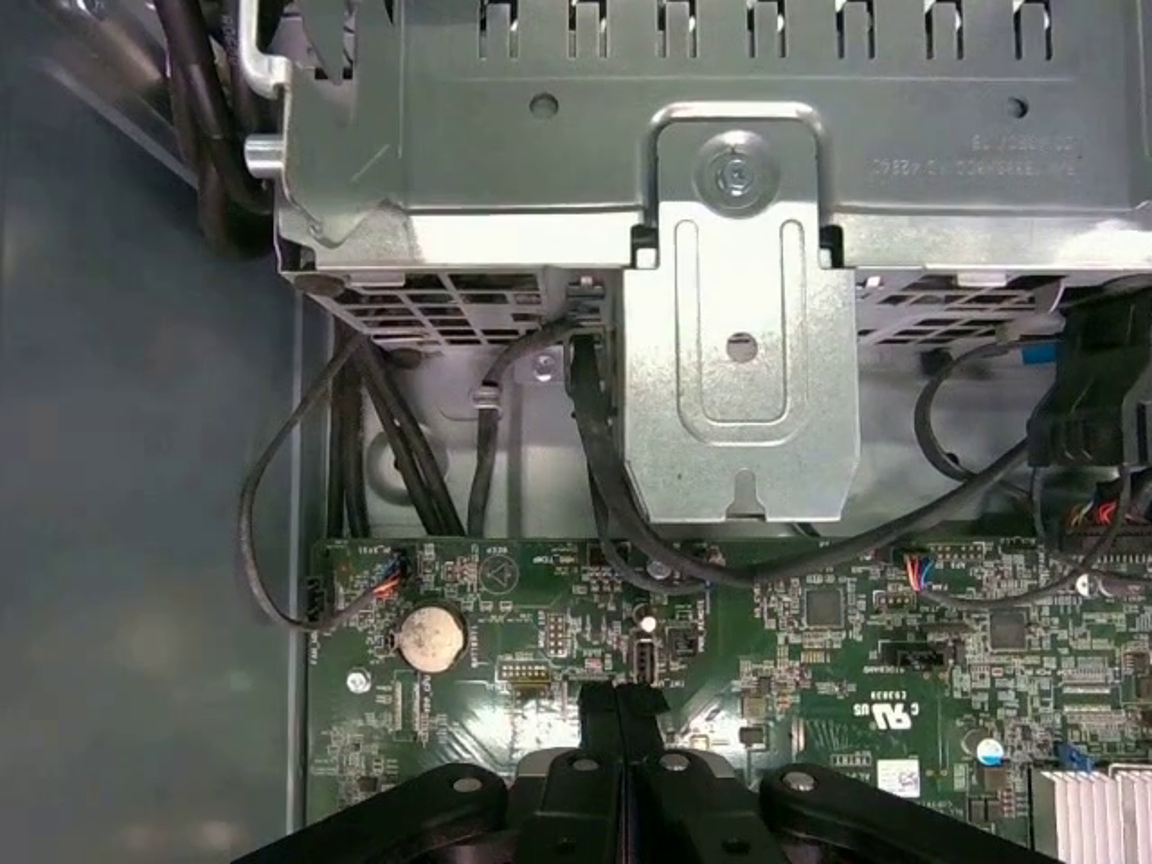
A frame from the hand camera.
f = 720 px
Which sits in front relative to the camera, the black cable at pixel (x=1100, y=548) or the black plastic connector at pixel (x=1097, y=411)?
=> black plastic connector
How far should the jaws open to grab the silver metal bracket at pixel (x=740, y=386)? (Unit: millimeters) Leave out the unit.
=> 48
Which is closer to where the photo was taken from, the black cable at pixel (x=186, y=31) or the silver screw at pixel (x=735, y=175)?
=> black cable
